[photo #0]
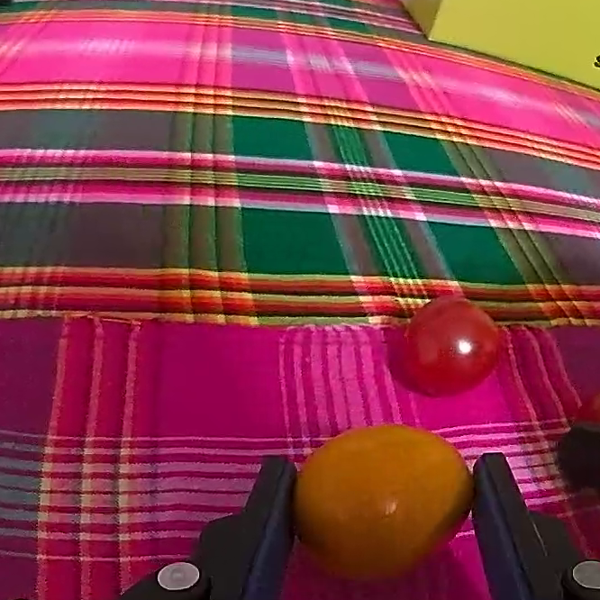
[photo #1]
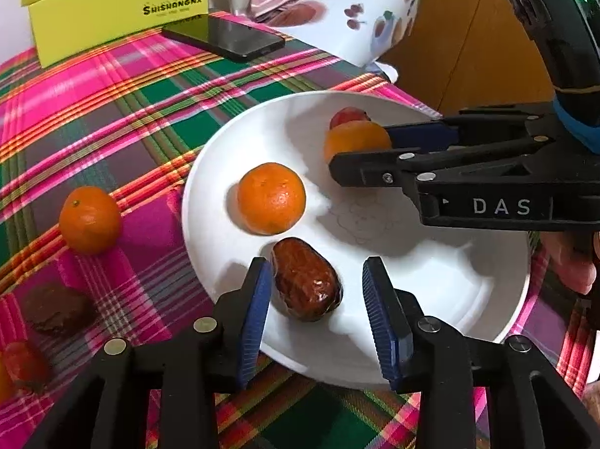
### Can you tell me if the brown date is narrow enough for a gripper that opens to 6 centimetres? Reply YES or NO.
YES

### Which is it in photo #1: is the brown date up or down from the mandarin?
Down

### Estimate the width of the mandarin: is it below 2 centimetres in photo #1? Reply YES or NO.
NO

